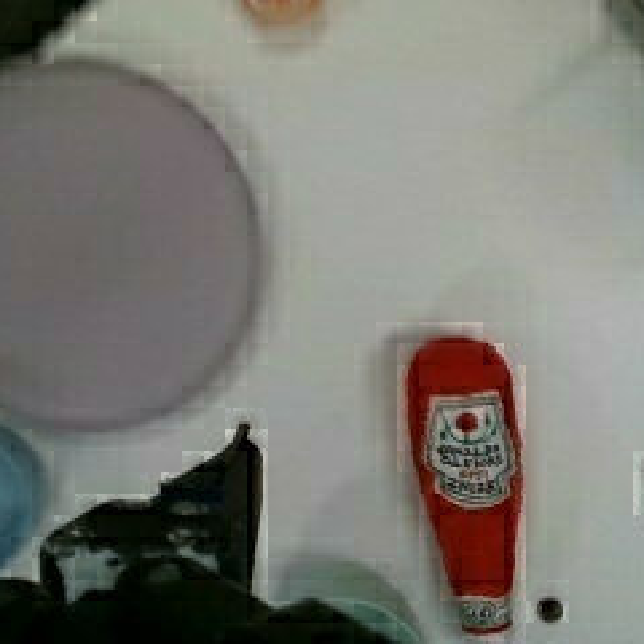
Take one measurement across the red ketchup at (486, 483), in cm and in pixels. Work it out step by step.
True size ≈ 6.2 cm
Edges: (421, 493), (522, 478)
Apparent size = √((522 - 421)² + (493 - 478)²) = 102 px
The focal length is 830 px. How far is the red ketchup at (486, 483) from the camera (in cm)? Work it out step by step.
Distance from the camera = focal length · true size / apparent size = 830 · 6.2 / 102 = 50.5 cm
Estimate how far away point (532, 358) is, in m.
0.550
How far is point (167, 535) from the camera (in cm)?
11.4
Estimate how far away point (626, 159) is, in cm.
54.5
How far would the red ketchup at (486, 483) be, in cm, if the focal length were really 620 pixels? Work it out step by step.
Distance from the camera = focal length · true size / apparent size = 620 · 6.2 / 102 = 37.7 cm
